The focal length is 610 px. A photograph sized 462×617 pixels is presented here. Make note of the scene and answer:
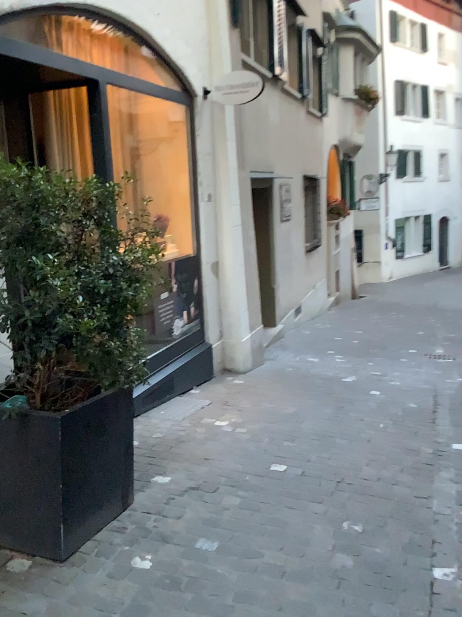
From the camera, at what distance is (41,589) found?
7.65 feet

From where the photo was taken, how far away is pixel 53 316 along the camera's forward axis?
7.84ft

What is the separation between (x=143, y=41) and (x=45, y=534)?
3.49 meters

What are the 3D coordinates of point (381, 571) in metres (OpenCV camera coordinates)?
(0.60, 1.05, 2.51)

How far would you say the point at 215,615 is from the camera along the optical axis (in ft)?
7.23

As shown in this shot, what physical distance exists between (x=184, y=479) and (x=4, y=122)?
2.57 meters

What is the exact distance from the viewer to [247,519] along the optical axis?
2922 mm

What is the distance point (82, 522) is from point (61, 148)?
9.59ft

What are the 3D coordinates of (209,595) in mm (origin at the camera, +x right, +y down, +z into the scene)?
(-79, 1062, 2322)

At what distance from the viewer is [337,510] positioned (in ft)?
9.99

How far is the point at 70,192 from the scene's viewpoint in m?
2.63

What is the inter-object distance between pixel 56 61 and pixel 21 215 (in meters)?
1.40

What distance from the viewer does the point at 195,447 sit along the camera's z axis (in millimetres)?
3877

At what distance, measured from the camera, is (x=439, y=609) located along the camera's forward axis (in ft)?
7.49

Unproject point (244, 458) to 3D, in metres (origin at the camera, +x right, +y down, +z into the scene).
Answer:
(0.08, 0.89, 3.70)

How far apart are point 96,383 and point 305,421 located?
220cm

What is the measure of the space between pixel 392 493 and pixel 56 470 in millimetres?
1761

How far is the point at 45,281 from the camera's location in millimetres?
2277
